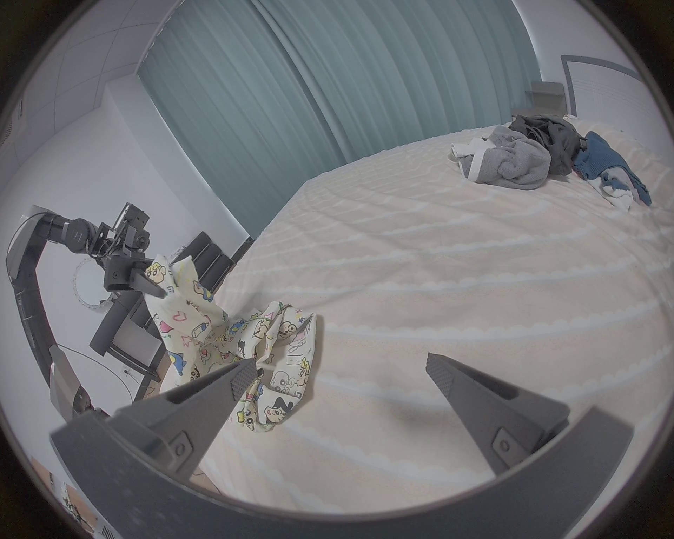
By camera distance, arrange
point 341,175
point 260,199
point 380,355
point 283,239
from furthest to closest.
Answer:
point 260,199, point 341,175, point 283,239, point 380,355

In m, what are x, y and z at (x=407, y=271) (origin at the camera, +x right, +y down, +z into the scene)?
(0.116, 0.003, 0.289)

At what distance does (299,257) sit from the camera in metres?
0.487

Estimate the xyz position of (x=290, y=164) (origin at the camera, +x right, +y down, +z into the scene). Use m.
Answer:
(-0.436, -0.981, 1.530)

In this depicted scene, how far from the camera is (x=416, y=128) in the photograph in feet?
3.385

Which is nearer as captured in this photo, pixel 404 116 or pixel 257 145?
pixel 404 116

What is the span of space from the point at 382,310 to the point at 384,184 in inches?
19.14

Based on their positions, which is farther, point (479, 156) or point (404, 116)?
point (404, 116)

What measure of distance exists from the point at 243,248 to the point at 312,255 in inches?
88.92

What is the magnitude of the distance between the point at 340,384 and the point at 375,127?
4.986 ft

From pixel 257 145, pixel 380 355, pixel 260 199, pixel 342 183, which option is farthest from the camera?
pixel 260 199

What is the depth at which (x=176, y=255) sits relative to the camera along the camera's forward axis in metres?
1.523

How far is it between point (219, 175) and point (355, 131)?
1603 millimetres

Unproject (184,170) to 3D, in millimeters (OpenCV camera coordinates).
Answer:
(-1768, -1150, 1550)

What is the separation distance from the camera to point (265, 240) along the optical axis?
74.2 centimetres

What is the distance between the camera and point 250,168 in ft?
5.397

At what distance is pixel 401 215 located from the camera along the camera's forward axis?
403mm

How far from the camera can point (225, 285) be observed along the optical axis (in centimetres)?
62.2

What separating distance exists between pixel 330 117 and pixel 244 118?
0.822 m

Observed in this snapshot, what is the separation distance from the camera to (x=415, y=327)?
0.219m

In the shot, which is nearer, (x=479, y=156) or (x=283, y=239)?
(x=479, y=156)

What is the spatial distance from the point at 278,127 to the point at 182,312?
1.676m

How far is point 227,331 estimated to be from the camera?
0.319 meters
